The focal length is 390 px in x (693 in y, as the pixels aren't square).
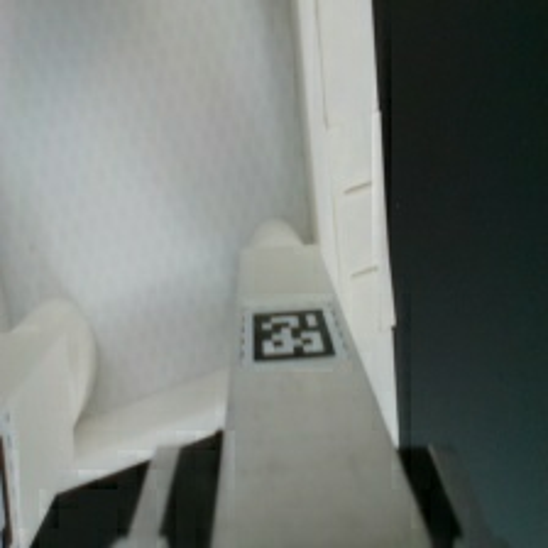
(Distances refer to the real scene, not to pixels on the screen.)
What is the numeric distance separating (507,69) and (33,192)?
218 mm

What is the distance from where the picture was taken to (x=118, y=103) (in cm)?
16.7

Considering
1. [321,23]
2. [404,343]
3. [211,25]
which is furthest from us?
[404,343]

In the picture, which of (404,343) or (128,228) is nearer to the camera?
(128,228)

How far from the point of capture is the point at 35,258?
0.173 m

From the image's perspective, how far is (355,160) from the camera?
6.04 inches

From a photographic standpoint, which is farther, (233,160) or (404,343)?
(404,343)

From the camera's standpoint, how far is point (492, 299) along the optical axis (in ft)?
0.645

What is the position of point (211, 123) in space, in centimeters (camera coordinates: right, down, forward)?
(-2.9, -3.6, 17.1)

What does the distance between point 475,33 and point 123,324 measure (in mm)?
179

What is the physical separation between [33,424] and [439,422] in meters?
0.182

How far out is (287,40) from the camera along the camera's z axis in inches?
6.66

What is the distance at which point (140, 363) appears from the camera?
18.3 centimetres

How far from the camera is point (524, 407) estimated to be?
0.676 feet

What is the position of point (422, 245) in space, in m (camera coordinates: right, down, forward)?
(0.071, -0.007, 0.190)

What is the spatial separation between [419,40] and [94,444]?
175mm

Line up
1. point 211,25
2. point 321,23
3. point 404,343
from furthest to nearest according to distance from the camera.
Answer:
point 404,343 > point 211,25 > point 321,23

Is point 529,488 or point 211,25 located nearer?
point 211,25

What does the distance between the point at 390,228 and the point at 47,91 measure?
15.7 cm

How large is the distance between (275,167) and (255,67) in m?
0.026

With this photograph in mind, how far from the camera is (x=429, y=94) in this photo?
0.181 metres

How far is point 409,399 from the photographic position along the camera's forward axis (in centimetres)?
20.0

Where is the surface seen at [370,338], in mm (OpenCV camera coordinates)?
(39, 16, 163)
